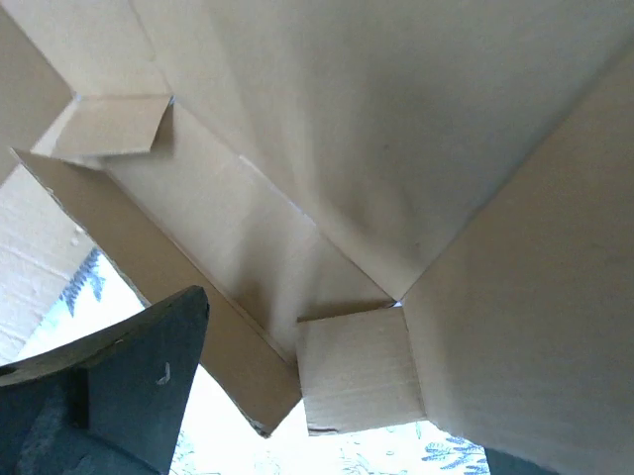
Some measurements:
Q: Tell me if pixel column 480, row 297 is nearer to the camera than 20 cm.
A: yes
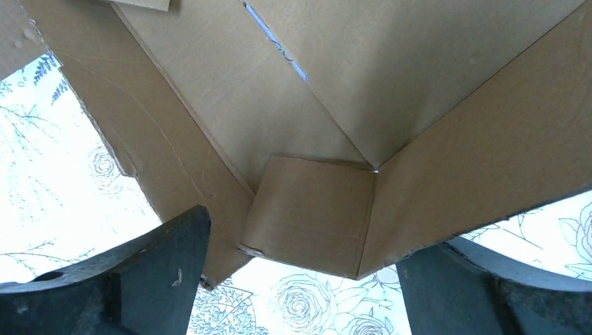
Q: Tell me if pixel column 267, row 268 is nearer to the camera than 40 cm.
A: yes
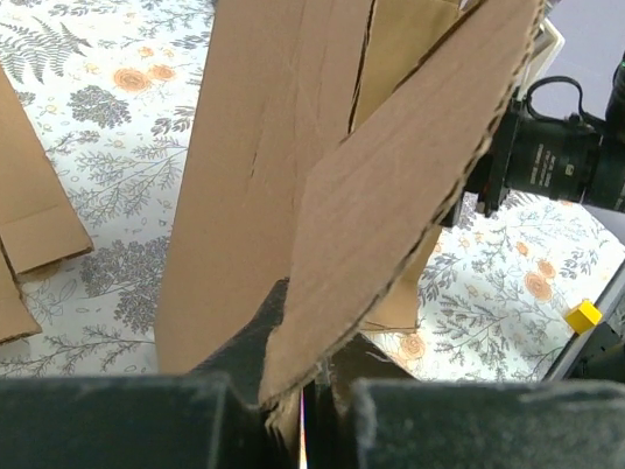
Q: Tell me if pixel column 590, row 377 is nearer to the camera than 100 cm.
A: yes
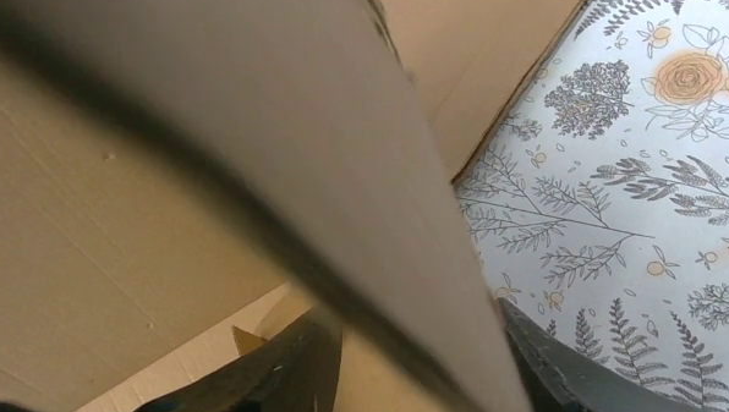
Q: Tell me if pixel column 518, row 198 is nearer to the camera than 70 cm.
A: yes
